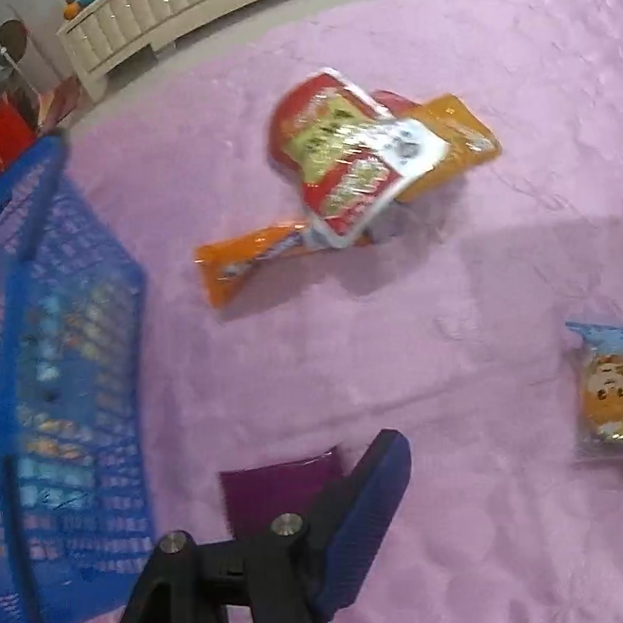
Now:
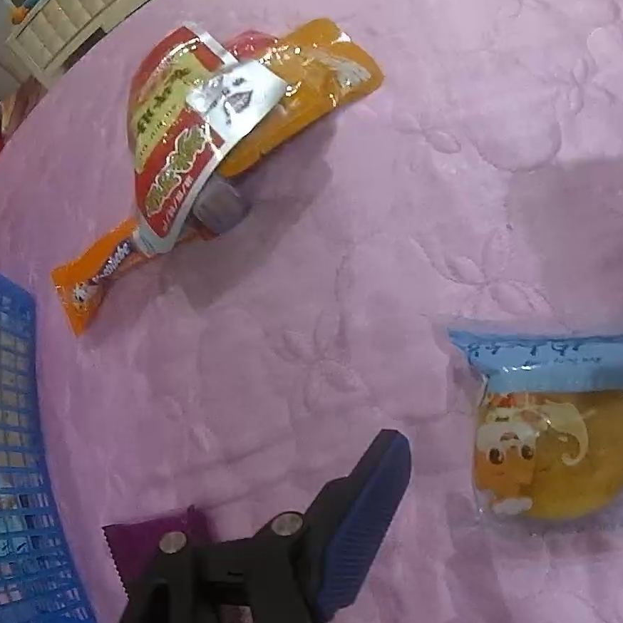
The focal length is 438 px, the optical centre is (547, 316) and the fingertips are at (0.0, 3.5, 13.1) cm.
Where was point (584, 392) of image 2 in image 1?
out of view
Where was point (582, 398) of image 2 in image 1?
out of view
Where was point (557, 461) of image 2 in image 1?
out of view
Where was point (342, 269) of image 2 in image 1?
[480, 279]
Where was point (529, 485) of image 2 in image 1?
[622, 413]
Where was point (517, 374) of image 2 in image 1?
[617, 343]
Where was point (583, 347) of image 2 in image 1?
out of view
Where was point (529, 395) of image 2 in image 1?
out of view
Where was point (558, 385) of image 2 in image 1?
out of view
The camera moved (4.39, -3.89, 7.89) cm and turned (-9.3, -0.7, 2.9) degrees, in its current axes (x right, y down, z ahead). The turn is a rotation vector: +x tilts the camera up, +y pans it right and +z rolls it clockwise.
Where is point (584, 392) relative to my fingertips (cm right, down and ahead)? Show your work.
Same point in image 1: out of view, so can't triangulate
Depth by eye ≈ 12.9 cm
Right of the camera = (x - centre x) × depth / focal length = (584 - 547) × 12.9 / 438 = 1.1 cm
Down from the camera = (y - centre y) × depth / focal length = (392 - 316) × 12.9 / 438 = 2.2 cm
Offset = (right, down, depth) - fingertips = (1.1, 2.2, 12.9) - (0.0, 3.5, 13.1) = (1.1, -1.3, -0.2) cm
Would the fingertips close on that exact spot? maybe
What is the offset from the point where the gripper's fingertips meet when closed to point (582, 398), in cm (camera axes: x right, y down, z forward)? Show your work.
Same point in image 1: out of view, so can't triangulate
Depth by eye ≈ 12.9 cm
Right of the camera = (x - centre x) × depth / focal length = (582 - 547) × 12.9 / 438 = 1.0 cm
Down from the camera = (y - centre y) × depth / focal length = (398 - 316) × 12.9 / 438 = 2.4 cm
Offset = (right, down, depth) - fingertips = (1.0, 2.4, 12.9) - (0.0, 3.5, 13.1) = (1.0, -1.1, -0.2) cm
Would the fingertips close on that exact spot? maybe
